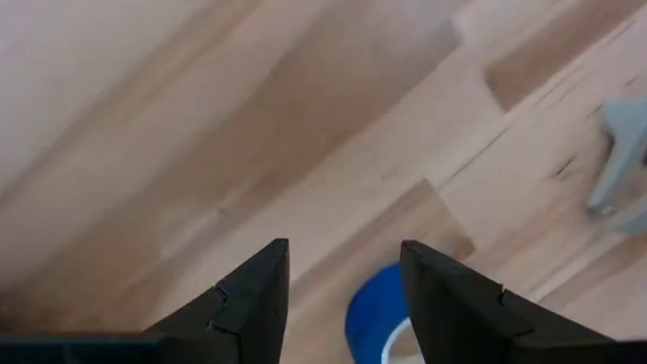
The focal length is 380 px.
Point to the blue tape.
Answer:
(383, 342)

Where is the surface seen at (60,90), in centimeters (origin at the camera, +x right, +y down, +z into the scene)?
(-9.1, -3.2, 12.7)

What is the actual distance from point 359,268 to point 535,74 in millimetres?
112

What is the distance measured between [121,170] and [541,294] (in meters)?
0.205

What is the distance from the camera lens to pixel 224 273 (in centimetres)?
15.5

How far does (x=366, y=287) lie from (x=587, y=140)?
122 mm

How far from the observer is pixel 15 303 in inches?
5.49

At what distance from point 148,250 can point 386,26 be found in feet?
0.418

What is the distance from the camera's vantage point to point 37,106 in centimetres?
12.6

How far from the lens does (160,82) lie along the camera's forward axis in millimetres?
133

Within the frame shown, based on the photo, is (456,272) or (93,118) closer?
(456,272)

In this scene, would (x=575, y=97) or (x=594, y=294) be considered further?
(x=594, y=294)

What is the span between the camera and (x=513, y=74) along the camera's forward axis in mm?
161

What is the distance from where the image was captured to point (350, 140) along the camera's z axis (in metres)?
0.153

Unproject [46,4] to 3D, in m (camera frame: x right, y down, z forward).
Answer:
(-0.091, -0.058, 0.120)

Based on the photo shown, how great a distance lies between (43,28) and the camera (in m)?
0.122

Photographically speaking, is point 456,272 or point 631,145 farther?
point 631,145

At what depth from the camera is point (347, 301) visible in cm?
17.0
